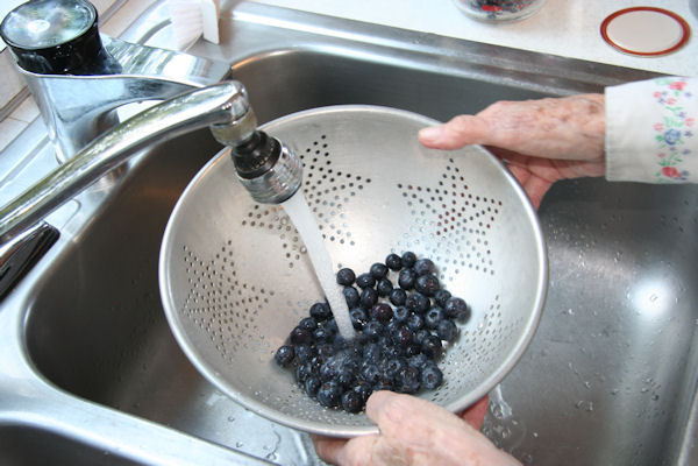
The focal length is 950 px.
[INFO] the pile of wet blueberries at (382, 336) ↔ the surface at (243, 244) distance: 0.11 meters
[INFO] the surface at (47, 266) ↔ the surface at (671, 161) distance: 0.41 meters
[INFO] camera range to the pile of wet blueberries at (382, 336): 0.65 meters
[INFO] range to the surface at (671, 161): 0.61 meters
[INFO] depth reading for the surface at (404, 192): 0.67 meters
[INFO] depth at the surface at (243, 244): 0.65 meters
[INFO] sensor-to-surface at (47, 266) distance: 0.61 meters
